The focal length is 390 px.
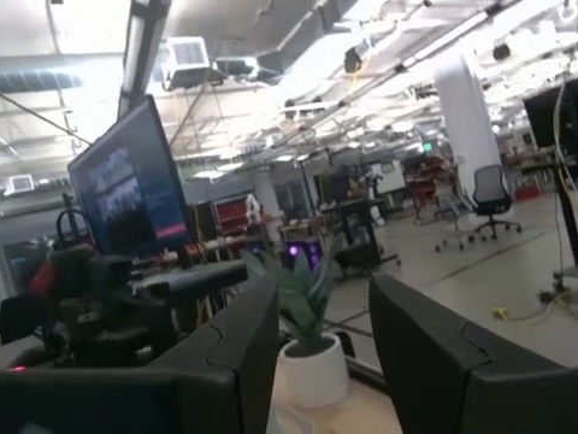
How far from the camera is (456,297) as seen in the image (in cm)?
357.7

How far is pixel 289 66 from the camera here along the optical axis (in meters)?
4.597

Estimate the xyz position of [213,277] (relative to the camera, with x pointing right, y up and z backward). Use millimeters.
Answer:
(-245, -197, -1268)

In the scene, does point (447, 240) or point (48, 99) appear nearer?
point (48, 99)

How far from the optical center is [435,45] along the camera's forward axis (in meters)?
5.278

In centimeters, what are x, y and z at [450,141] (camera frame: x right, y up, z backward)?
(231.0, 107.5, -559.5)

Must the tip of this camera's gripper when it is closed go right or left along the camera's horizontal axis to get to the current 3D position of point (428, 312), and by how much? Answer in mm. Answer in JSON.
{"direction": "right", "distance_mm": 18}

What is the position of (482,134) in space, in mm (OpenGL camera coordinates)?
(2615, 1117, -5300)

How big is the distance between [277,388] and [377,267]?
478.8cm

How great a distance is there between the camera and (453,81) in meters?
5.390

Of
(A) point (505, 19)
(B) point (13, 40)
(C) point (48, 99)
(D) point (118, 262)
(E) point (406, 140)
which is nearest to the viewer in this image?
(D) point (118, 262)

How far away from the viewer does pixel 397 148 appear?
6052 mm

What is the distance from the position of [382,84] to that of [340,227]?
2238mm

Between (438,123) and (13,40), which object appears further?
(438,123)

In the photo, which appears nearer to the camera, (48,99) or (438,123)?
(48,99)

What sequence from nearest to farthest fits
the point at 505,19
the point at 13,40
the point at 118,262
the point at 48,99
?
the point at 118,262 < the point at 13,40 < the point at 48,99 < the point at 505,19

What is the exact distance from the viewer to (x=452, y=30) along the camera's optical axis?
4.999 meters

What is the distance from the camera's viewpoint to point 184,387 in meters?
0.038

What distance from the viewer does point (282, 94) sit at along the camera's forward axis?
18.877 ft

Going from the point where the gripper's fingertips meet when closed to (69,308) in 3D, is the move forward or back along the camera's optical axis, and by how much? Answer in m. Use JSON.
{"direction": "forward", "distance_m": 0.463}

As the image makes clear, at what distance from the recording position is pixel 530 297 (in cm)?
313.6

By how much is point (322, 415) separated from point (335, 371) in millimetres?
62

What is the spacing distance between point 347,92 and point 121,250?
16.772 feet

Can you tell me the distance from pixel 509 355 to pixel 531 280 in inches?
161.55

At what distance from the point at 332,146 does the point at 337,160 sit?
0.757 ft

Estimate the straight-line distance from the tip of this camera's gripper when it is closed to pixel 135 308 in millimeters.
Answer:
536

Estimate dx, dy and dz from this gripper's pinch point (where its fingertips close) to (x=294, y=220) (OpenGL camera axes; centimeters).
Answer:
(6.7, -2.5, -565.8)
